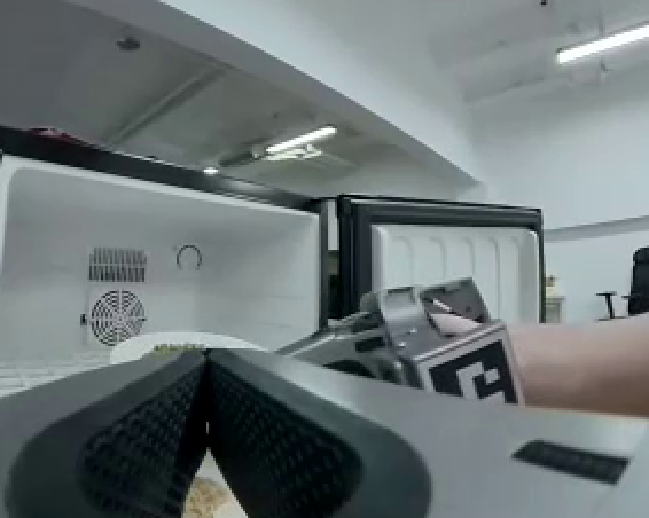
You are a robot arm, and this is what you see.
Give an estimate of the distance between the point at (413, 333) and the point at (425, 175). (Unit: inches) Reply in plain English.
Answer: About 201.9 in.
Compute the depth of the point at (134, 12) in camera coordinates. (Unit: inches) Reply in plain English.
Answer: 40.6 in from the camera.
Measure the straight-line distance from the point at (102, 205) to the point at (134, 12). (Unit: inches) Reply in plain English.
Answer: Approximately 51.8 in.
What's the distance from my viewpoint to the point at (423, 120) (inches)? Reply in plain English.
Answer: 128.2 in from the camera.
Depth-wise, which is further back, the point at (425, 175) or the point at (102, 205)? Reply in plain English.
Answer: It would be the point at (425, 175).
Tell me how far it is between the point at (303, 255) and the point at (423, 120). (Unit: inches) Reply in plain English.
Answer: Just about 127.1 in.
